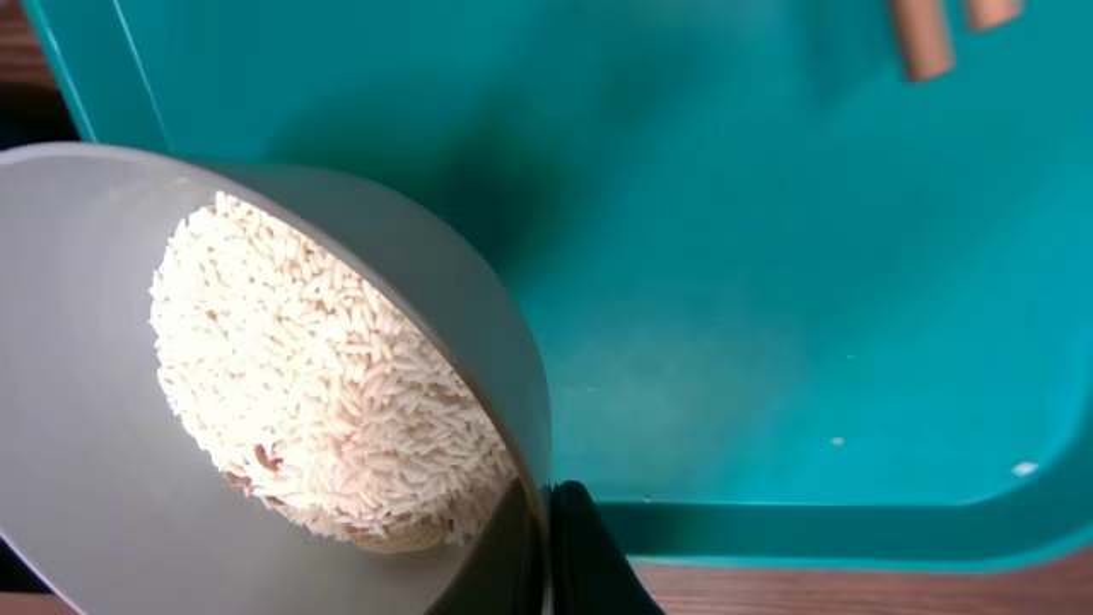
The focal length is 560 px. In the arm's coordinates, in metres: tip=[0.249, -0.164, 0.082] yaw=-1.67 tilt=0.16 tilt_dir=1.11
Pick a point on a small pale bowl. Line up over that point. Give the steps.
Small pale bowl: at (103, 429)
Where the gripper would land: (587, 311)
Error right in the image ≈ -0.100 m
Error up in the image ≈ -0.005 m
Image right, in the arm's axes = (cos(yaw), sin(yaw)) = (cos(-1.67), sin(-1.67)) = (-0.099, -0.995)
Image up, in the arm's axes = (-sin(yaw), cos(yaw)) = (0.995, -0.099)
Move = error right × image right + error up × image up = -0.100 × (-0.099, -0.995) + (-0.005) × (0.995, -0.099) = (0.005, 0.100) m
Target = tip + move = (0.249, -0.164) + (0.005, 0.100) = (0.254, -0.064) m
Distance to move = √(0.005² + 0.100²) = 0.100 m
Lined up before moving (within 0.02 m)? 0.100 ≥ 0.02, so no
